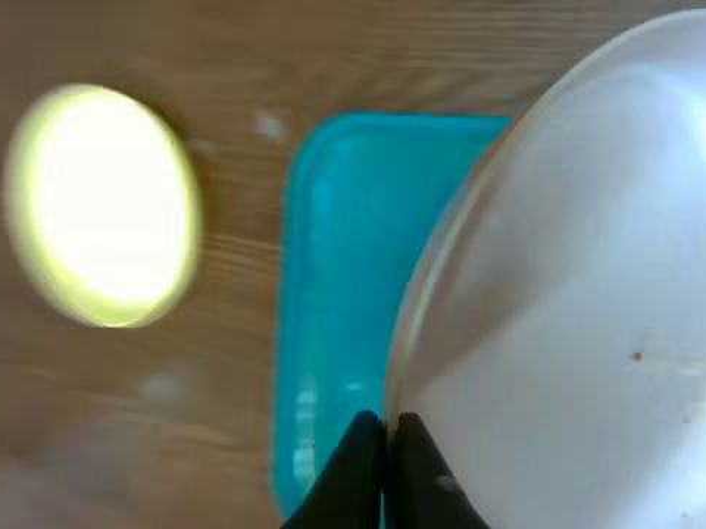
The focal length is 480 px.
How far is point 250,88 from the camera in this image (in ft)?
1.095

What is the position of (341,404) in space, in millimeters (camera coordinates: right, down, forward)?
(-7, 98, 336)

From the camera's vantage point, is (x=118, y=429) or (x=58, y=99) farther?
(x=118, y=429)

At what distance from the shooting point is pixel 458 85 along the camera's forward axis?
27.6 cm

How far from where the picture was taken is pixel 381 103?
297mm

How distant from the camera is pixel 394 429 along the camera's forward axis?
88 mm

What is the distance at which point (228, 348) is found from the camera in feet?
1.223

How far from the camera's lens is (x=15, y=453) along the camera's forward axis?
504 mm

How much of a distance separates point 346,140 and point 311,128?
29 mm

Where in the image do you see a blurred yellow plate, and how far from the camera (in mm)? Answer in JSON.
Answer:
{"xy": [103, 203], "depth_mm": 395}

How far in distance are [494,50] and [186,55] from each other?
0.723 ft

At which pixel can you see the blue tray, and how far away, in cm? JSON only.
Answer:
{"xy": [334, 279], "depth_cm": 32.3}

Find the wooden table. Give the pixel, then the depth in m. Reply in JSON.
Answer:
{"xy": [49, 443], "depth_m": 0.480}

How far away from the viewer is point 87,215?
0.402 m

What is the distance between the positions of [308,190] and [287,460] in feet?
0.661

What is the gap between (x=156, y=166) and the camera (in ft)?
1.203

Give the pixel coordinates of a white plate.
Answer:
(621, 279)

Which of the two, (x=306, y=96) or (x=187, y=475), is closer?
(x=306, y=96)

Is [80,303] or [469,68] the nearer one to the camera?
[469,68]

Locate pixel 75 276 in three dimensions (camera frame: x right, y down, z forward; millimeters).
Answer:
(-230, 10, 413)

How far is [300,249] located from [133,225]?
15.0cm
